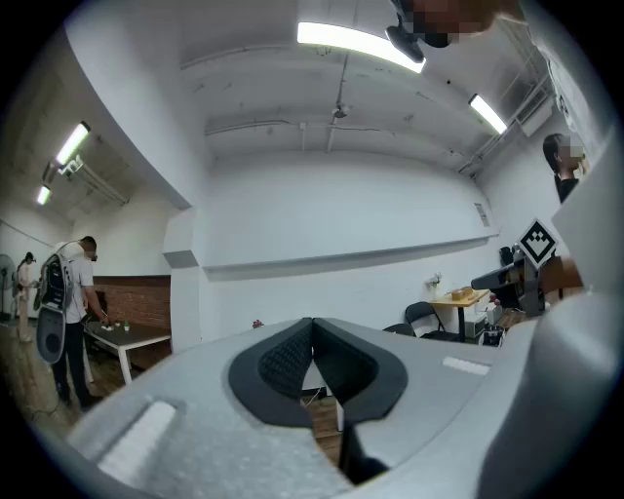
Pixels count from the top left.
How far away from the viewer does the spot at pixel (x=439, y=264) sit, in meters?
1.811
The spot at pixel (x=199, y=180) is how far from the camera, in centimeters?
151.3
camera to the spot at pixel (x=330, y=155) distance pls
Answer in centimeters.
204.9
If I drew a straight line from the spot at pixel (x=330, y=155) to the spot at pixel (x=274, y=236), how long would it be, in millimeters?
1547
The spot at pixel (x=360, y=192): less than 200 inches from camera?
yes
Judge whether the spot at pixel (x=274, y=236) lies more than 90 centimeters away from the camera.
yes
